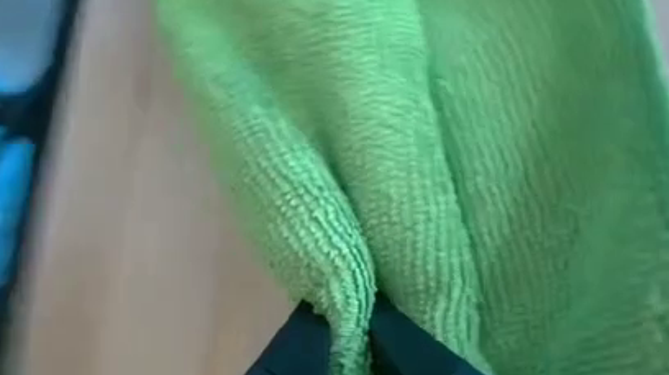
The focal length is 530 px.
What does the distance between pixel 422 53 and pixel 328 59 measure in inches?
0.71

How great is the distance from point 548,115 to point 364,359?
0.052 metres

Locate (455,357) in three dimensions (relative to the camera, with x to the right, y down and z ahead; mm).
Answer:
(18, 25, 78)

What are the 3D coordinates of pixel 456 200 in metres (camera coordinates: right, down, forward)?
(0.021, 0.003, 0.096)

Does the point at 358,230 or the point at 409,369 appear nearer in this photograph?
the point at 409,369

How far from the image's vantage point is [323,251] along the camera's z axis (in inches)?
3.62

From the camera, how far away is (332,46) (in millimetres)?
106

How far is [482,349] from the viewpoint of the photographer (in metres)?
0.088

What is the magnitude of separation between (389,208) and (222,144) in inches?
1.42

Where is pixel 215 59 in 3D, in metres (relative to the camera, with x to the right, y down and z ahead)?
(-0.026, -0.027, 0.115)

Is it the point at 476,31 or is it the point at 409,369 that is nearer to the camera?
the point at 409,369

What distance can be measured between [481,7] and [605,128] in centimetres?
3.3

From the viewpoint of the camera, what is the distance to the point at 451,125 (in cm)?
10.1

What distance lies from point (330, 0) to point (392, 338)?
66 millimetres

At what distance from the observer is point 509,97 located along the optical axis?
99 millimetres

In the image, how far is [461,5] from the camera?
107mm

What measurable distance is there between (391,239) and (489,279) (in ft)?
0.058

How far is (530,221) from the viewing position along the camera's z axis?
9.2cm

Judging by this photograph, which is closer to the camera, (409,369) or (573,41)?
(409,369)

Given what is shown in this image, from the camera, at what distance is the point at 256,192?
0.099m

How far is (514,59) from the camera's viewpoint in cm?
10.0
